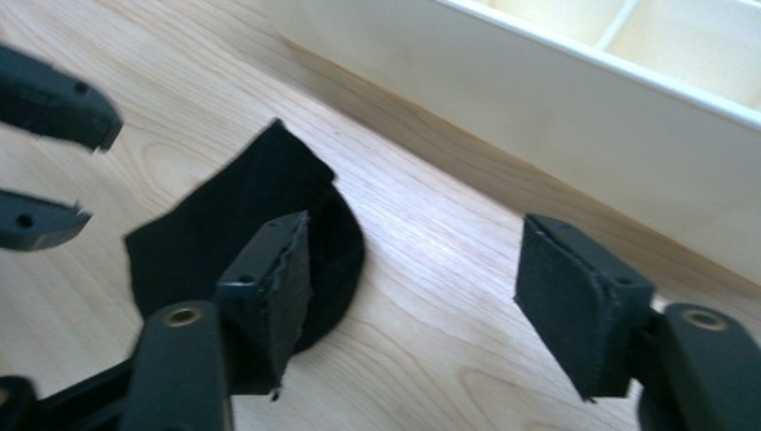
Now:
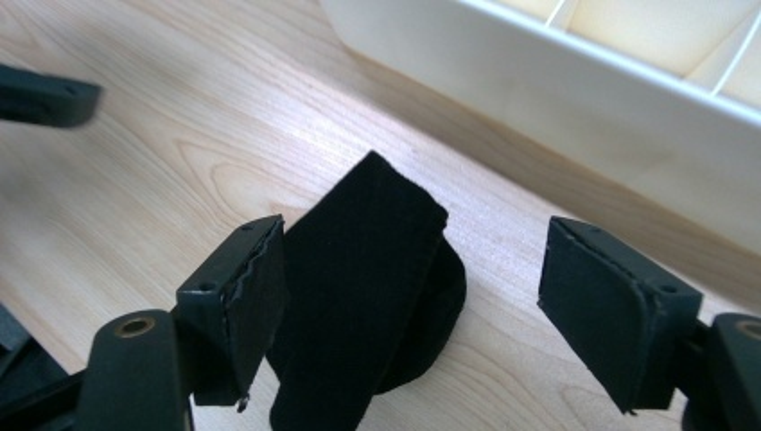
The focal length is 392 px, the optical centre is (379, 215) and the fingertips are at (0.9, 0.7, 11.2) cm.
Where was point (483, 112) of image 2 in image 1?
[404, 96]
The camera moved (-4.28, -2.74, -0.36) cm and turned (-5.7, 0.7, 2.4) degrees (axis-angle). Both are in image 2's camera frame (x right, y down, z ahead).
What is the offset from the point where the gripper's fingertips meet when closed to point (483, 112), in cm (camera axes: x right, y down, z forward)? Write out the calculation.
Match in image 1: (404, 96)
Lens distortion: small
With the camera's turn undone = (404, 96) rotated by (5.7, -0.7, -2.4) degrees = (394, 51)
Parallax in x = 394 - 483 = -89 px
Pixels from centre = 394 - 379 = 15 px
Depth = (focal length × move right - pixels from centre × move ahead) / parallax = (392 × (-4.28) - 15 × (-0.36)) / (-89) = (-1677.76 - (-5.4)) / (-89) = -1672.36 / (-89) = 18.8 cm
Right of the camera = (x - centre x) × depth / focal length = (483 - 379) × 18.8 / 392 = 5.0 cm
Down from the camera = (y - centre y) × depth / focal length = (112 - 215) × 18.8 / 392 = -4.9 cm
From the fingertips = (right, down, depth) - fingertips = (5.0, -4.9, 18.8) - (0.9, 0.7, 11.2) = (4.1, -5.6, 7.6) cm
Would the fingertips close on that exact spot? no
